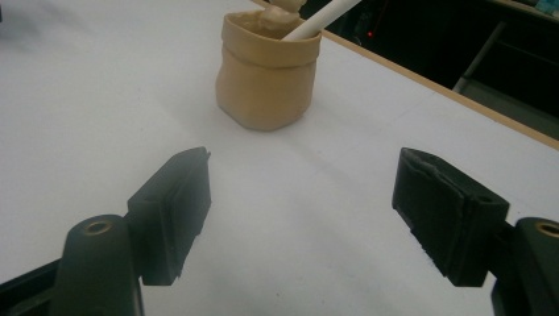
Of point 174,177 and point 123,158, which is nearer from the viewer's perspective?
point 174,177

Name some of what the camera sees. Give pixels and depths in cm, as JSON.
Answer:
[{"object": "cup", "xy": [266, 73], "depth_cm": 20.6}, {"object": "stick", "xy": [322, 16], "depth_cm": 20.9}]

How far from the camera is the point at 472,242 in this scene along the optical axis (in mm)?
69

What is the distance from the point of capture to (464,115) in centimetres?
35.2

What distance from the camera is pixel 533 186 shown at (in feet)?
0.865

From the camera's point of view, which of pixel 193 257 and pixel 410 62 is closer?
pixel 193 257

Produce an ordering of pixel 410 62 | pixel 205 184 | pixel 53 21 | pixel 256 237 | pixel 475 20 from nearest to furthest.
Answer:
1. pixel 205 184
2. pixel 256 237
3. pixel 53 21
4. pixel 475 20
5. pixel 410 62

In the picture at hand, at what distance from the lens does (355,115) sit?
0.973 ft

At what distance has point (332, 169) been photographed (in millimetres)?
224

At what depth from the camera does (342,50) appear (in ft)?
1.445

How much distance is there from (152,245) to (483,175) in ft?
0.950

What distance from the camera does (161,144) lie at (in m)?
0.206

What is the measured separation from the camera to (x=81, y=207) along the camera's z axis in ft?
0.513

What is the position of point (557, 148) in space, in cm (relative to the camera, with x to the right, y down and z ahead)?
(35.2, -1.2, 36.1)

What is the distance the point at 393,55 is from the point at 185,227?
1925 mm

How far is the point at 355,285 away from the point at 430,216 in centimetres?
9.1

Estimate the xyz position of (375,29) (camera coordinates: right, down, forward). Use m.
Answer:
(0.633, -0.847, 1.882)

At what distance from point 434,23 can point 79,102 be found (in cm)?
168.1
